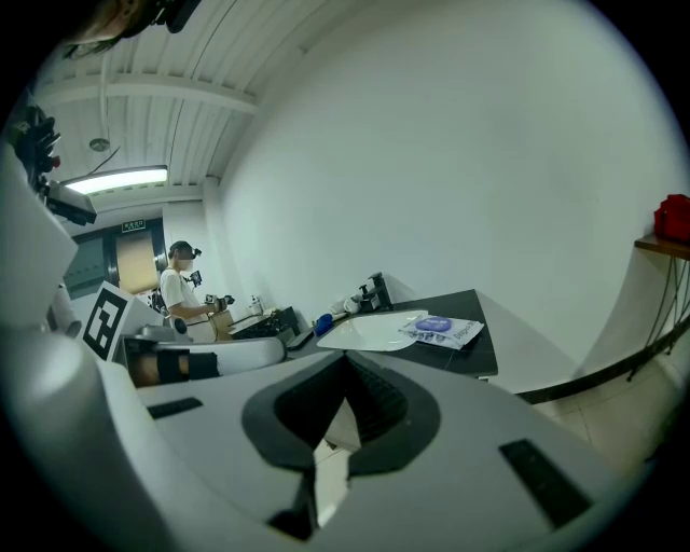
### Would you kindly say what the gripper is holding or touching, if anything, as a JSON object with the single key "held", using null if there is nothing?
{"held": null}

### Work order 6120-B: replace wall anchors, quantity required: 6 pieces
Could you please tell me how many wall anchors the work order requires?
The work order requires 6 pieces.

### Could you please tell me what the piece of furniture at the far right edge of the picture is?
A table with thin dark legs

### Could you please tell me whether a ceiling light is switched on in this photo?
Yes, a ceiling light is on at the upper left.

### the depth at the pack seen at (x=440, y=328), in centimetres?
37 centimeters

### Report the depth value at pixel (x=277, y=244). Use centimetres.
125 centimeters

